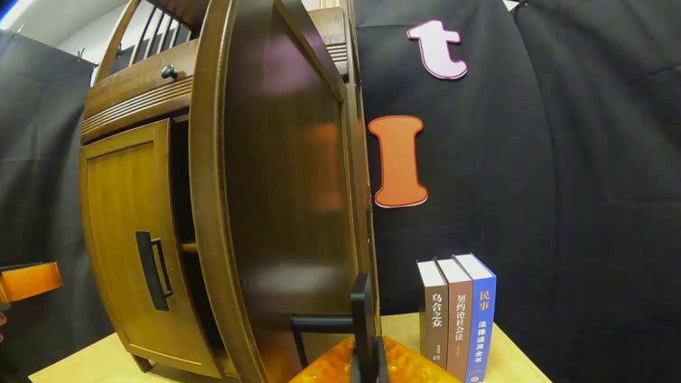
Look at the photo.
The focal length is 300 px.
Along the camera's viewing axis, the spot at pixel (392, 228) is 34.4 inches out.
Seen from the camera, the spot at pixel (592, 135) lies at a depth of 25.3 inches.
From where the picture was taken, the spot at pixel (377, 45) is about 35.3 inches away.
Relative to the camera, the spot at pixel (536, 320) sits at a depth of 31.5 inches.
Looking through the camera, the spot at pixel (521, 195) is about 32.9 inches away.
